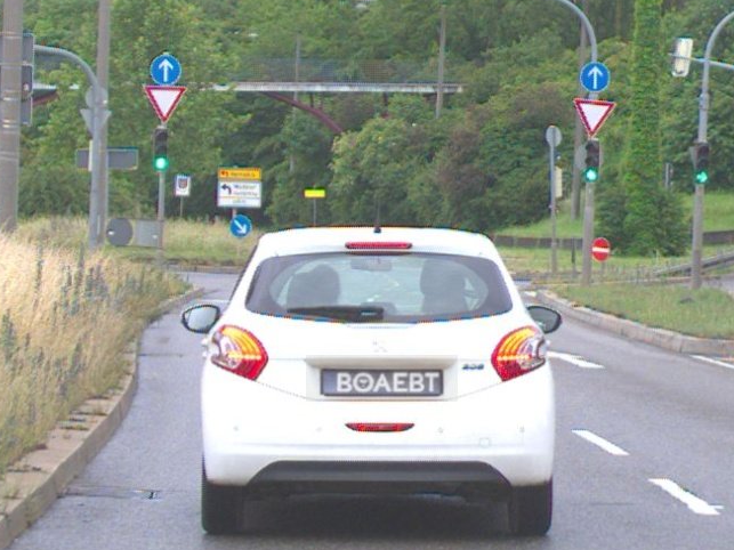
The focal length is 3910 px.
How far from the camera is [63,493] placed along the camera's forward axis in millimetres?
19528

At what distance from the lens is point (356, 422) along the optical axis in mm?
17425

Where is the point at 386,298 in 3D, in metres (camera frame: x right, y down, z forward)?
(0.09, 0.10, 17.51)

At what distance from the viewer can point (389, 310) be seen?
57.5 feet

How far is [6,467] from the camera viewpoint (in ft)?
63.4

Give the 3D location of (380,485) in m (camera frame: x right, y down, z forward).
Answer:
(0.06, 0.93, 17.39)

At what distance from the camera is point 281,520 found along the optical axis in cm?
1756

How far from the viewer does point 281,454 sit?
17.4 meters

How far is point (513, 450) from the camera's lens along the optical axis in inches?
686

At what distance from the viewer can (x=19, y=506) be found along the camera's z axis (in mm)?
18016

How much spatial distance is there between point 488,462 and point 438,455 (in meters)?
0.22

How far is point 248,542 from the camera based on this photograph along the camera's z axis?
58.0 feet

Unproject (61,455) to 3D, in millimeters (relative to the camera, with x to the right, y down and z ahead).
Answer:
(-1749, 1027, 22427)
